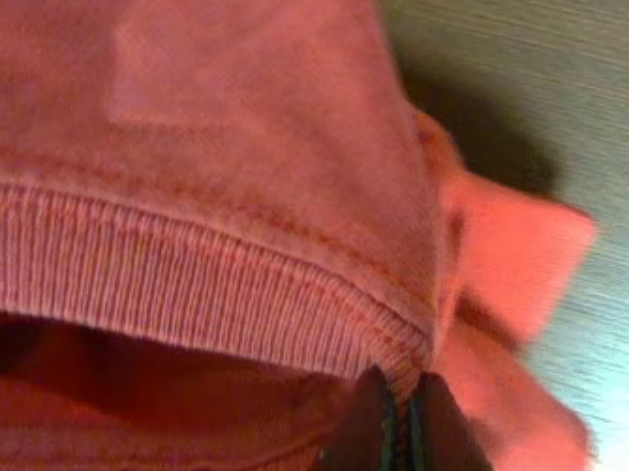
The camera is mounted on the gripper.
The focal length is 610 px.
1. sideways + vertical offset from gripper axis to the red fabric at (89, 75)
2.0 inches to the left; 1.8 inches up
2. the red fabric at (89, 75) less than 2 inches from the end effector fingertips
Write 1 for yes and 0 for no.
0
